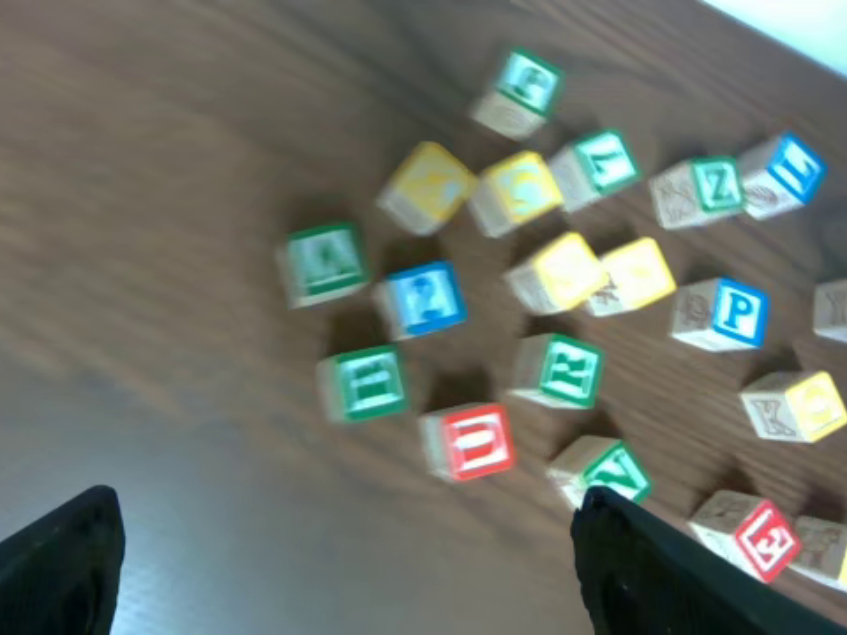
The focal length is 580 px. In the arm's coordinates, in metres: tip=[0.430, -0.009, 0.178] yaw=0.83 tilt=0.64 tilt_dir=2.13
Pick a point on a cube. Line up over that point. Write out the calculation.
Cube: pixel (719, 306)
Going straight down, the gripper lands at: (266, 448)
Offset right in the image ~ 0.228 m
Offset up in the image ~ 0.074 m
Image right, in the arm's axes = (cos(yaw), sin(yaw)) = (cos(0.83), sin(0.83)) = (0.675, 0.738)
Image up, in the arm's axes = (-sin(yaw), cos(yaw)) = (-0.738, 0.675)
Move = offset right * image right + offset up * image up = 0.228 * (0.675, 0.738) + 0.074 * (-0.738, 0.675) = (0.099, 0.218) m
Goal = tip + move = (0.430, -0.009) + (0.099, 0.218) = (0.529, 0.209) m
Distance to move = sqrt(0.099**2 + 0.218**2) = 0.239 m
Already lined up (within 0.02 m)? 0.239 >= 0.02, so no
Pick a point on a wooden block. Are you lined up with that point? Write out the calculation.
Wooden block: pixel (468, 440)
Going straight down, the gripper lands at: (266, 448)
Offset right in the image ~ 0.089 m
Offset up in the image ~ 0.006 m
Image right, in the arm's axes = (cos(yaw), sin(yaw)) = (cos(0.83), sin(0.83)) = (0.675, 0.738)
Image up, in the arm's axes = (-sin(yaw), cos(yaw)) = (-0.738, 0.675)
Move = offset right * image right + offset up * image up = 0.089 * (0.675, 0.738) + 0.006 * (-0.738, 0.675) = (0.056, 0.070) m
Goal = tip + move = (0.430, -0.009) + (0.056, 0.070) = (0.486, 0.061) m
Distance to move = sqrt(0.056**2 + 0.070**2) = 0.090 m
Lined up (within 0.02 m)? 0.090 >= 0.02, so no
